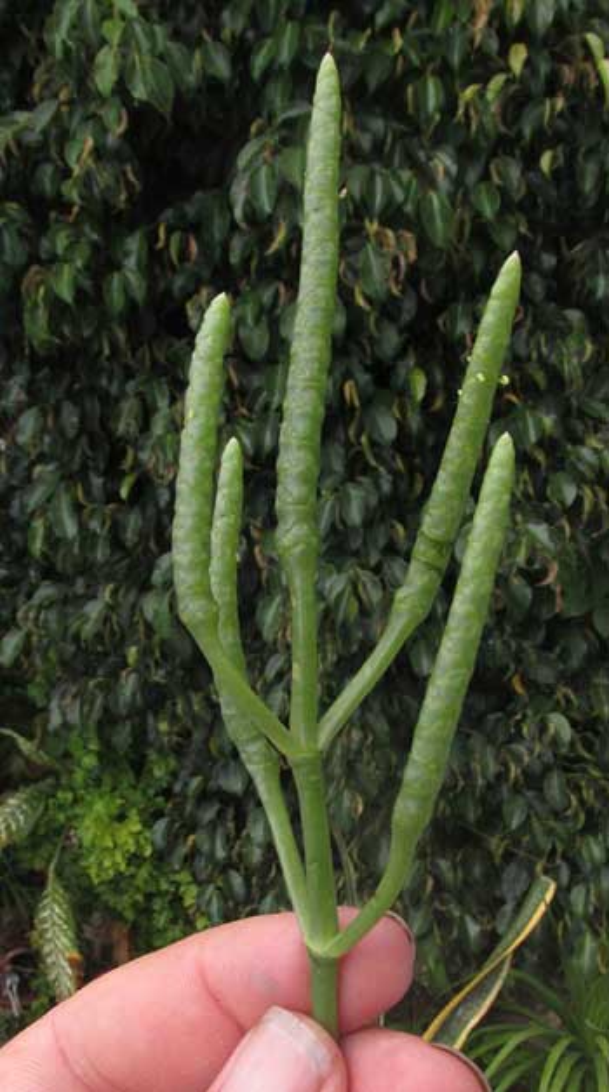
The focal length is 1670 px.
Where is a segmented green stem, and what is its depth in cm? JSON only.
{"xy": [305, 506], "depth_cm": 23.4}
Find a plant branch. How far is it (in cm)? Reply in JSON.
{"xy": [441, 694], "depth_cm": 22.5}
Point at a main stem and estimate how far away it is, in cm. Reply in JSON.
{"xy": [314, 799], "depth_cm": 23.7}
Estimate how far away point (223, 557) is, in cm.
24.5
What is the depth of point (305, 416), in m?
0.23
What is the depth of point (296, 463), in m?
0.23
